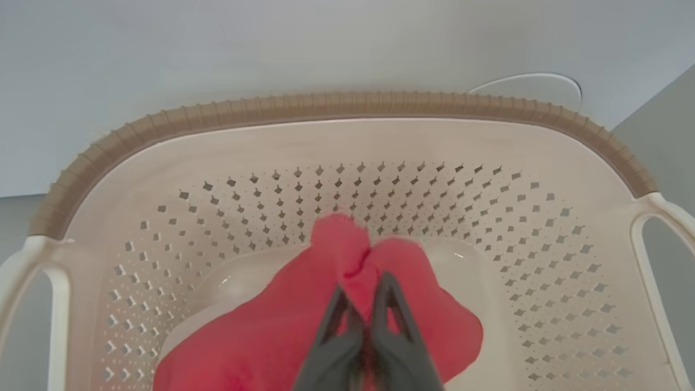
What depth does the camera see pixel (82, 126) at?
0.231 m
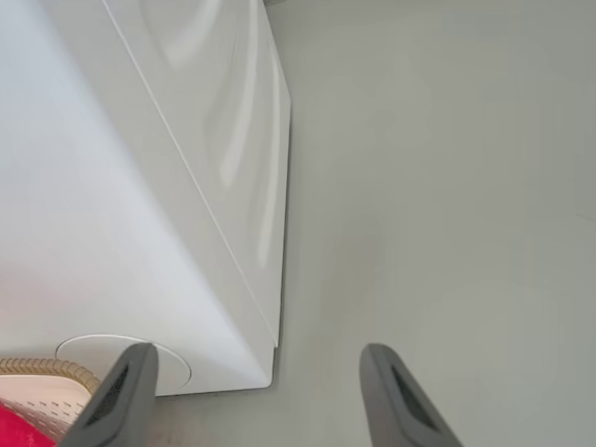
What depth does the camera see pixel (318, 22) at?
0.923 m
